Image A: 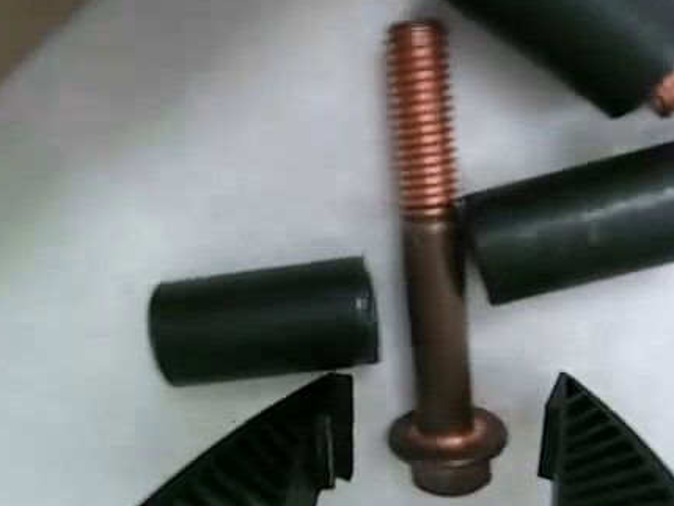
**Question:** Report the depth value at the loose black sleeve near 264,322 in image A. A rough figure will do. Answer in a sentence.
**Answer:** It's 12 cm away.

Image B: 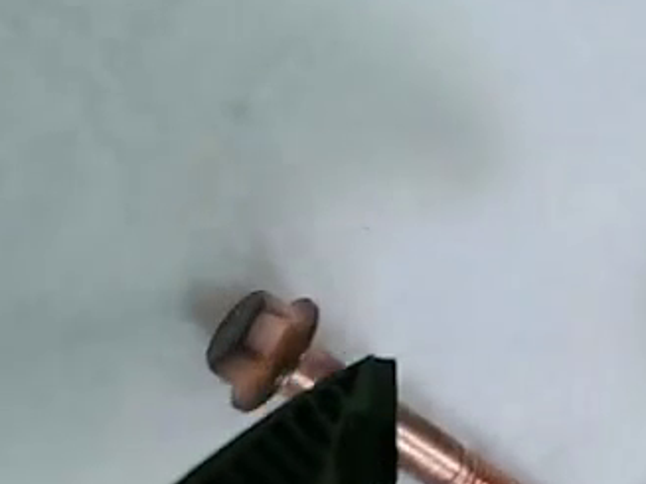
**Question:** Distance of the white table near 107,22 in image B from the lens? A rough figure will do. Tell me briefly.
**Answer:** 15 cm from the camera.

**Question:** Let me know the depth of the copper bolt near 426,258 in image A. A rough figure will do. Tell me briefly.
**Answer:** Roughly 12 cm from the viewpoint.

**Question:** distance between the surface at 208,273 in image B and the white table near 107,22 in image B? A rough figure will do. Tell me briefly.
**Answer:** ~4 cm

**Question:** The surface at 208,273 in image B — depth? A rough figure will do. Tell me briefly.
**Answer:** Somewhere near 15 cm.

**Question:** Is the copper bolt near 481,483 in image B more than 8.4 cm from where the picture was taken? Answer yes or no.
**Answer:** Yes.

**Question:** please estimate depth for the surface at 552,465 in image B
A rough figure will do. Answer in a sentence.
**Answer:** The camera is 17 cm from the surface at 552,465 in image B.

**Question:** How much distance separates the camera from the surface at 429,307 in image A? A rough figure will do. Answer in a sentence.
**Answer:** The depth is 12 cm.

